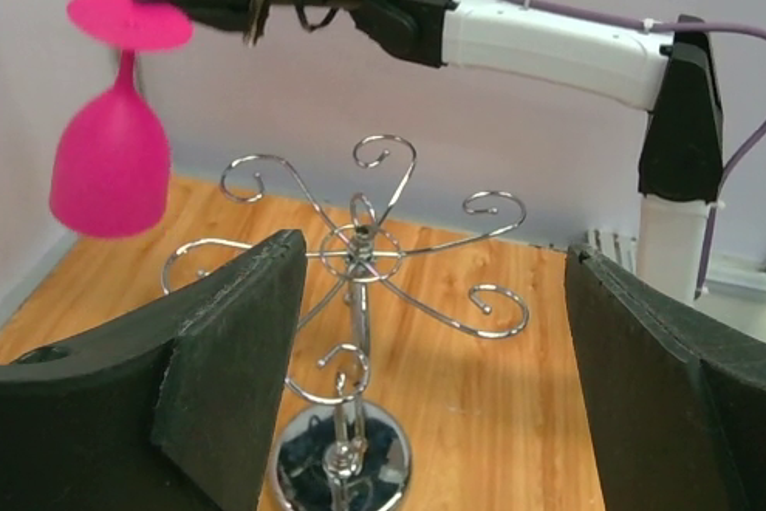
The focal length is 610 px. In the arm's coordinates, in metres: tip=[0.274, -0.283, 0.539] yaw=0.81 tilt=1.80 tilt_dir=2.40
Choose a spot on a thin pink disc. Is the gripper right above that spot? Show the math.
Thin pink disc: pixel (126, 24)
Where the gripper would land: below the picture
Offset right in the picture ≈ -0.198 m
Offset up in the picture ≈ 0.257 m
Picture right, in the arm's axes = (cos(yaw), sin(yaw)) = (cos(0.81), sin(0.81)) = (0.689, 0.724)
Picture up, in the arm's axes = (-sin(yaw), cos(yaw)) = (-0.724, 0.689)
Move = offset right × picture right + offset up × picture up = -0.198 × (0.689, 0.724) + 0.257 × (-0.724, 0.689) = (-0.322, 0.034) m
Goal = tip + move = (0.274, -0.283) + (-0.322, 0.034) = (-0.048, -0.249) m
Distance to move = √((-0.322)² + 0.034²) = 0.324 m
Lined up (within 0.02 m)? 0.324 ≥ 0.02, so no
